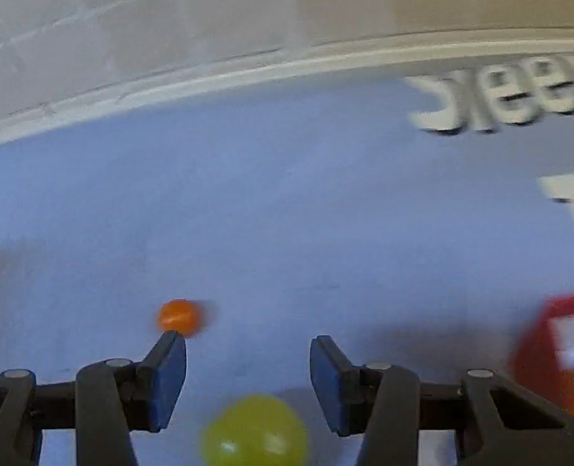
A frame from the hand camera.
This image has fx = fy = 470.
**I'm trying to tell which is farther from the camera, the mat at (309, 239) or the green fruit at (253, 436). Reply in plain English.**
the mat

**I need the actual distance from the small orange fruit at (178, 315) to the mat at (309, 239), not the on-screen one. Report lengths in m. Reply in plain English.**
About 0.091m.

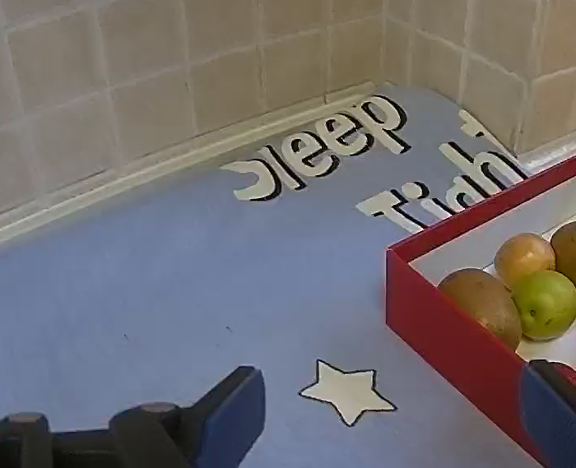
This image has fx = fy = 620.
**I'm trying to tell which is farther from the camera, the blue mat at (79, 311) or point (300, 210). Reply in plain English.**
point (300, 210)

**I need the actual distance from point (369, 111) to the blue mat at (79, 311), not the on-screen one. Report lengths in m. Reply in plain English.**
About 0.316m.

